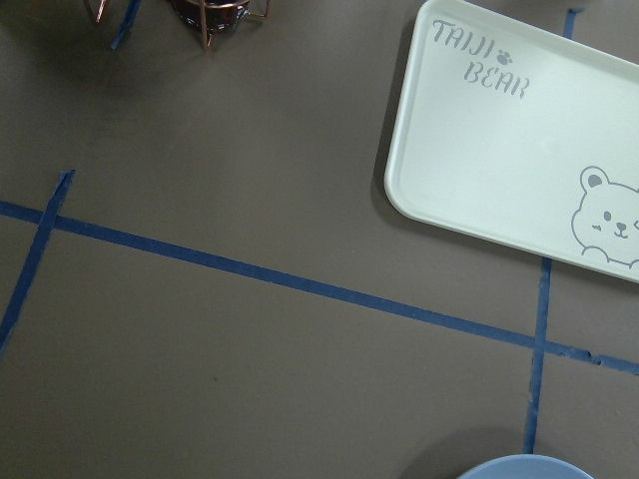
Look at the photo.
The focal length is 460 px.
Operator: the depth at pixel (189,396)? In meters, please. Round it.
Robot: around 0.33 meters
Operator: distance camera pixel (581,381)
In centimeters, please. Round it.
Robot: around 39 centimeters
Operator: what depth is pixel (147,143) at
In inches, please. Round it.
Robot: around 14 inches
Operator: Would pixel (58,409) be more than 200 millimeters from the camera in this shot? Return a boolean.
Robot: true
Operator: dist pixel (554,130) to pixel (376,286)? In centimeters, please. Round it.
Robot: around 23 centimeters
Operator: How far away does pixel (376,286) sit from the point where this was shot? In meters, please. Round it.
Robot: around 0.37 meters
